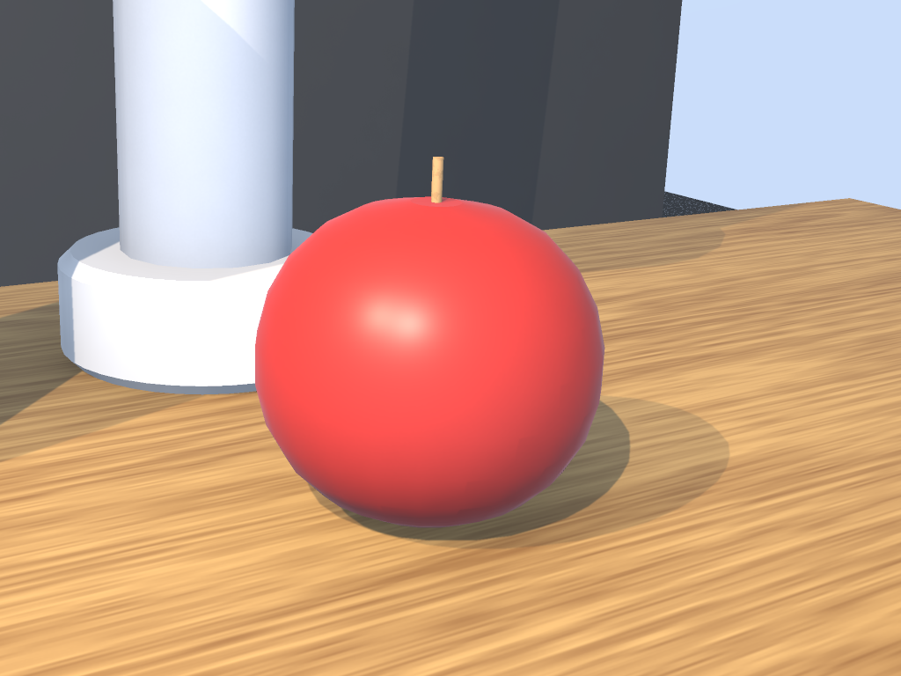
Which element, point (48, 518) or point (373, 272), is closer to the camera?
point (373, 272)

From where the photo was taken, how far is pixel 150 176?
39.3 centimetres

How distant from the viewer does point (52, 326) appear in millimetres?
453

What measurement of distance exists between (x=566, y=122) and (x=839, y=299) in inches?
13.54

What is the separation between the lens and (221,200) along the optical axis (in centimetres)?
39.3

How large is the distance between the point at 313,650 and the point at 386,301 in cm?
7.2

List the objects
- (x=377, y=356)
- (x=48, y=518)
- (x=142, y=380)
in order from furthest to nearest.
(x=142, y=380) > (x=48, y=518) > (x=377, y=356)

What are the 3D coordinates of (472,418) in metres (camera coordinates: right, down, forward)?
(0.004, 0.017, 0.273)

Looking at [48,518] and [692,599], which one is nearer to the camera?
[692,599]

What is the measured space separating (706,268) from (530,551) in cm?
30.4

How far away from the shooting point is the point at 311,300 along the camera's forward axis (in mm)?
282

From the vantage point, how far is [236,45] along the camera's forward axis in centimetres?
38.2

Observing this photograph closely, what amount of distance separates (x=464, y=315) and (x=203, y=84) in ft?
0.49

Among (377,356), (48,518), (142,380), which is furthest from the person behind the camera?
(142,380)

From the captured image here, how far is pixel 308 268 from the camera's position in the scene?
0.29m

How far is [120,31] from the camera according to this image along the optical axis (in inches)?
15.37

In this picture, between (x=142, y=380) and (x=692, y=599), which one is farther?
(x=142, y=380)

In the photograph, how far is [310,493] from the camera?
32.7 centimetres

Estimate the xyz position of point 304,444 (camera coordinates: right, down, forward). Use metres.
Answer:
(-0.032, 0.023, 0.287)

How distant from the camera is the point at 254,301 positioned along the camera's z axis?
0.39 metres

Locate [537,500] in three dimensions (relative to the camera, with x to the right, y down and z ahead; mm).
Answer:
(22, 41, 329)

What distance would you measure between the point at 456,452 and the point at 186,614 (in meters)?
0.06

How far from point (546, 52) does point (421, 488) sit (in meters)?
0.59
